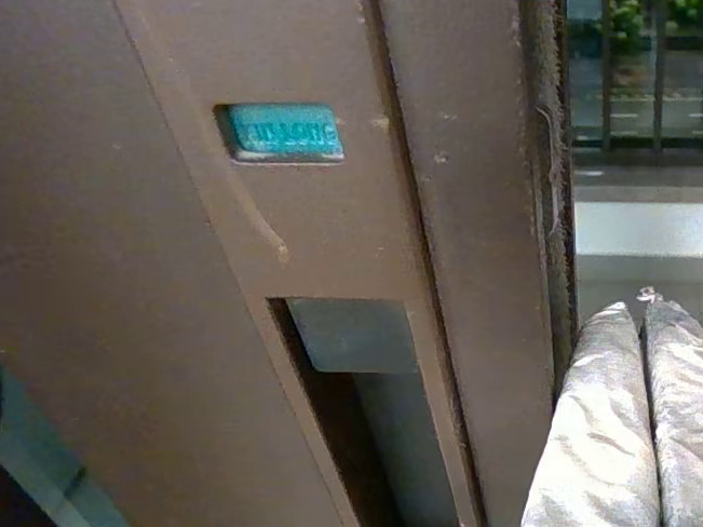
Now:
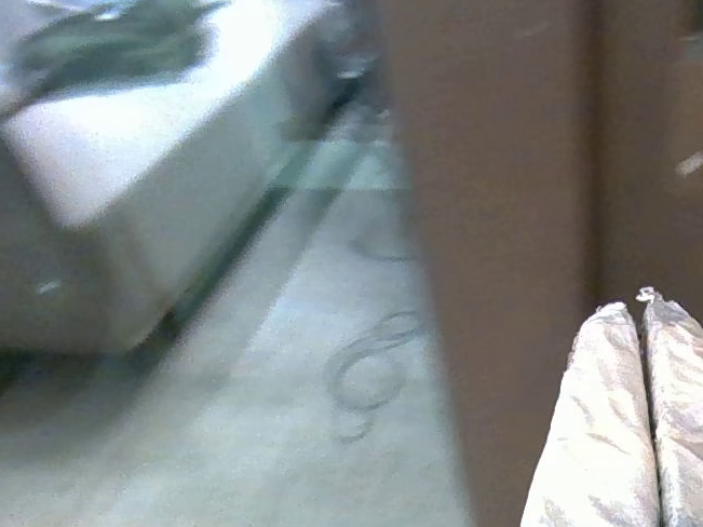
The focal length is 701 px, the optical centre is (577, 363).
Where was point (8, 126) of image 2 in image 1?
out of view
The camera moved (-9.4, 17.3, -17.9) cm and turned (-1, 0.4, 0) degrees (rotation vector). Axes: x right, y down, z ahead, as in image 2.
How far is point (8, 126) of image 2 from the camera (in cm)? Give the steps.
Same point in image 1: out of view, so can't triangulate
Depth by eye ≈ 108.5 cm
